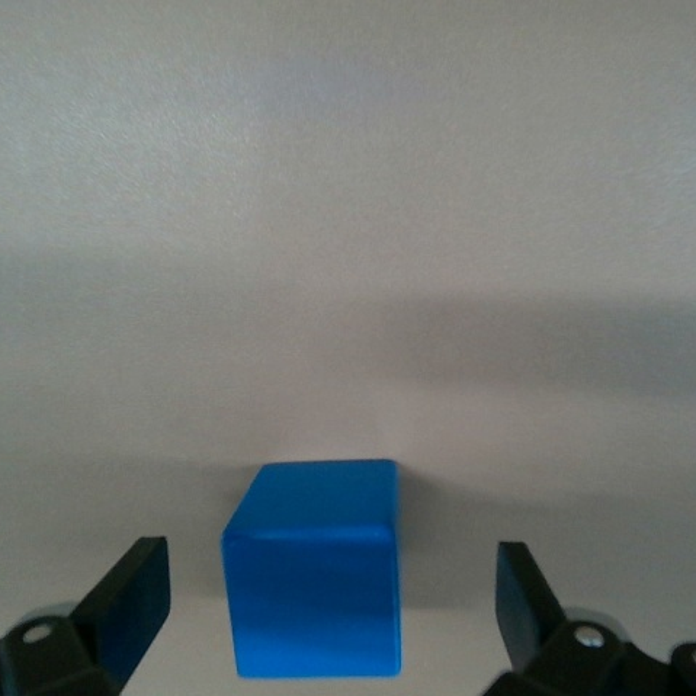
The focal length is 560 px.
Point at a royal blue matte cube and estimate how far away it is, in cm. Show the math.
Pixel: (316, 568)
Opposite edges: (224, 570), (399, 568)
Span in the image = √((399 − 224)² + (570 − 568)²) = 175 px
True span ≈ 5.0 cm
Distance from the camera = focal length × true span ÷ span in the image = 560 × 5.0 ÷ 175 = 16.0 cm
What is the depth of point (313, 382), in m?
0.195
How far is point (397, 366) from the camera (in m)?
0.192
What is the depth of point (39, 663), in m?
0.099
